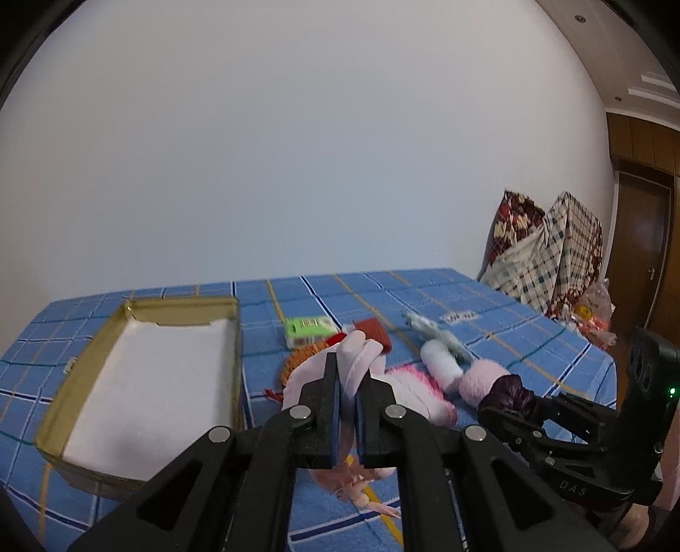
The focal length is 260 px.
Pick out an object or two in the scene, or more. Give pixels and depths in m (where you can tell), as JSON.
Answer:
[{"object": "plain white wall", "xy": [298, 149], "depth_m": 0.470}, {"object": "dark wooden door", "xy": [642, 238]}]

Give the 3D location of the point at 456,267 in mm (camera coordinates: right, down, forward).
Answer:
(367, -64, 792)

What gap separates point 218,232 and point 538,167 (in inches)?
48.16

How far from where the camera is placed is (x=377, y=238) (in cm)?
62.9

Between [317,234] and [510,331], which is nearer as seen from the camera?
[510,331]

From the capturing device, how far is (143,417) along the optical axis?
17.1cm

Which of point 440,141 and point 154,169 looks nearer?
point 154,169

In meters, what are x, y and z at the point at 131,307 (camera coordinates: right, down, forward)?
(-0.304, 0.029, 0.290)

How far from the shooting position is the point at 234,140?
1.341 feet

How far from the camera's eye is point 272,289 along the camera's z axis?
1.636 feet

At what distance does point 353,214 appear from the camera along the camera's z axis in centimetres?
58.0

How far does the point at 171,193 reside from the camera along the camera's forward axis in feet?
1.30

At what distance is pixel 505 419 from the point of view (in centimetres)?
13.6

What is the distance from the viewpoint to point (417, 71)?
0.47 m

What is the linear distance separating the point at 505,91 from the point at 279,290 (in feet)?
3.27

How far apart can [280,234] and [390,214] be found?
10.54 inches

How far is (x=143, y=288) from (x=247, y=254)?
245 mm

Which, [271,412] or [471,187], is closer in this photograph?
[271,412]
